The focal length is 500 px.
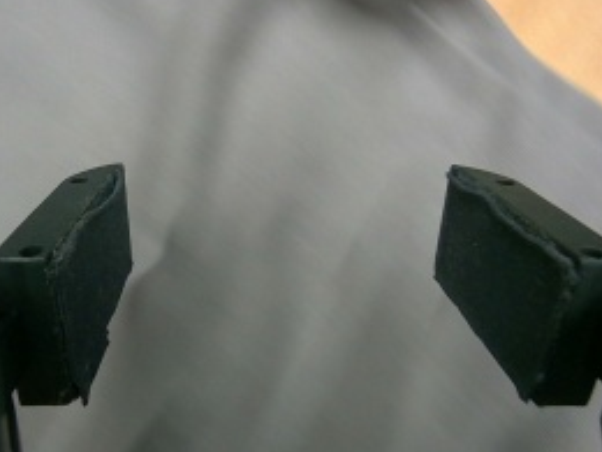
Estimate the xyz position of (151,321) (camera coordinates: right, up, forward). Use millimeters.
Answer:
(-47, -29, 153)

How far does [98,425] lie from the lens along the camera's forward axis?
0.469ft

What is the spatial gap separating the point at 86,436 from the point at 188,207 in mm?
75

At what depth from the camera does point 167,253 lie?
158 mm

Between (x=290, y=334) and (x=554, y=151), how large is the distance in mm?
114

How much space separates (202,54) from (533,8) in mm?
126

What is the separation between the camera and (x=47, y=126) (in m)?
0.162

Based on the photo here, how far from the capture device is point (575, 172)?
7.24 inches

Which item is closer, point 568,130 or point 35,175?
point 35,175

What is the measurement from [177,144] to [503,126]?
0.115 metres

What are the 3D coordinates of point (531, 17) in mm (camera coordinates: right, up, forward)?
(85, 78, 195)

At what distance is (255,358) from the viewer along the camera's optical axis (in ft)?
0.494

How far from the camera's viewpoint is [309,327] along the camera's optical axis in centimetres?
15.4

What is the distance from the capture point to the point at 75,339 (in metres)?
0.077

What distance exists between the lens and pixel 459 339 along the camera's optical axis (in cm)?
15.9

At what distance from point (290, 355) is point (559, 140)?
0.121m

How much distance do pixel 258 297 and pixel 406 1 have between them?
123mm

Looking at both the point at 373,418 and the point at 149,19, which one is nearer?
the point at 373,418

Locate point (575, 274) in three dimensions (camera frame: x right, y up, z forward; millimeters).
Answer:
(39, -7, 77)

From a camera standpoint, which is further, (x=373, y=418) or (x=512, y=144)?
(x=512, y=144)

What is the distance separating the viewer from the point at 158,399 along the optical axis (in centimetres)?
14.7
